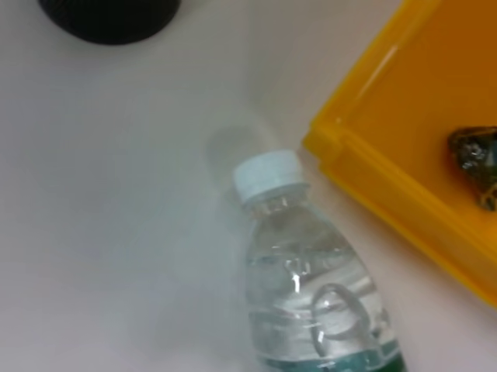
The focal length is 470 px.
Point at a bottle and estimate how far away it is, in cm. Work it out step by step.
Location: (112, 22)
Edges: (53, 22), (168, 22)
Span in pixels = 168 - 53 = 115 px
Actual span ≈ 5.9 cm
Depth = focal length * actual span / span in pixels = 470 * 5.9 / 115 = 24.1 cm
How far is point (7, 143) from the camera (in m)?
0.23
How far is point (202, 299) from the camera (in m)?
0.23
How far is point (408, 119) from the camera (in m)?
0.28
